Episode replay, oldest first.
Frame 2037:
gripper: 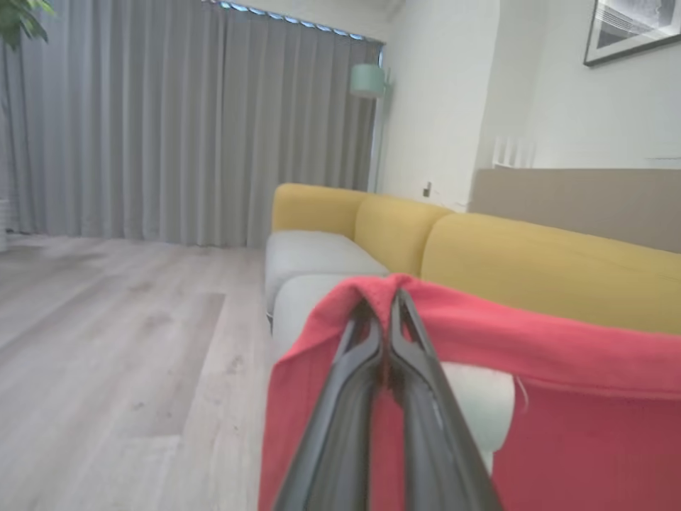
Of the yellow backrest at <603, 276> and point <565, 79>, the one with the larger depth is point <565, 79>.
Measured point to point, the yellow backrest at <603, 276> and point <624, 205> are 42 cm apart.
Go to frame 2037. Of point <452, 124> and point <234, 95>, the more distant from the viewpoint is point <234, 95>.
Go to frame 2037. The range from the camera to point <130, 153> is 319 cm.
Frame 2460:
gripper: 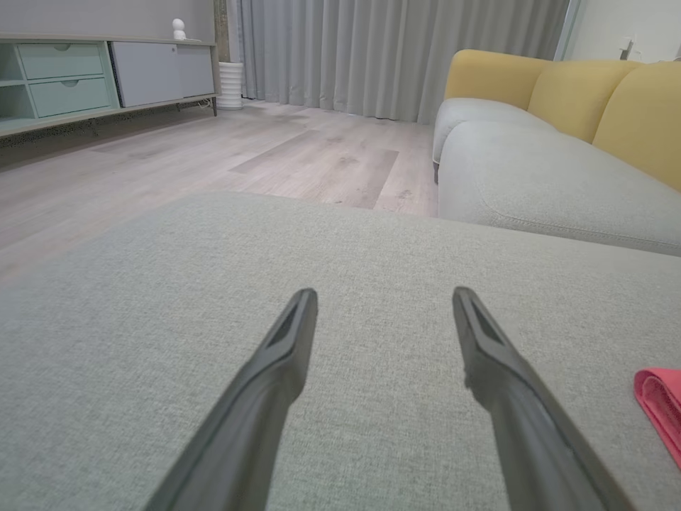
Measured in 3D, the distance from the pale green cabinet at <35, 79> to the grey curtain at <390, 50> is 277 cm.
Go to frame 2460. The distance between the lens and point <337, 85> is 359 cm.
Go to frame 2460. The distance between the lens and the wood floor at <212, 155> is 194 cm.
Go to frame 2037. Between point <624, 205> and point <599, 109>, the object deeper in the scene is point <599, 109>.
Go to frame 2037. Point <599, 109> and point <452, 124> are 81 cm apart.
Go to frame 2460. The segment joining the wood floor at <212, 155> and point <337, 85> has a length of 214 cm.
